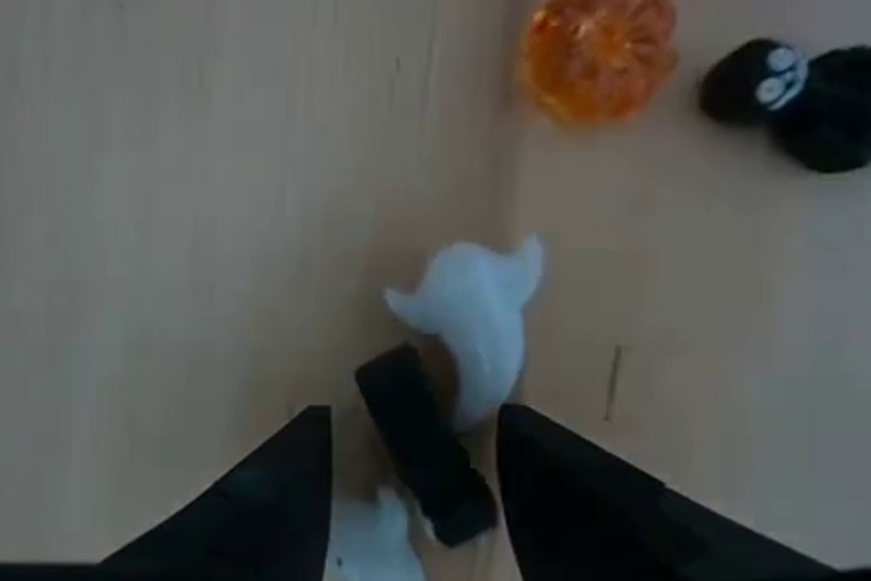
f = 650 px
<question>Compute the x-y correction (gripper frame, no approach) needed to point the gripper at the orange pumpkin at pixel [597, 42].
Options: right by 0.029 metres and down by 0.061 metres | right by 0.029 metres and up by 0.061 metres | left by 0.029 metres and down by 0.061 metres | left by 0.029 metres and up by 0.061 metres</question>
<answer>right by 0.029 metres and up by 0.061 metres</answer>
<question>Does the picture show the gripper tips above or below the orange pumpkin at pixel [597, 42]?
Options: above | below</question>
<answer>below</answer>
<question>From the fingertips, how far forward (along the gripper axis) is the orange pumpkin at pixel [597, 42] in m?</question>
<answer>0.014 metres</answer>
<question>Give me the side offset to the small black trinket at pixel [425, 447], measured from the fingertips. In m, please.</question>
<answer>right by 0.002 metres</answer>
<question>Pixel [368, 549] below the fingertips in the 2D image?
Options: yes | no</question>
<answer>yes</answer>
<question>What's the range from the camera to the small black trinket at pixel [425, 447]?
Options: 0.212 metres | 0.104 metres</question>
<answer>0.104 metres</answer>
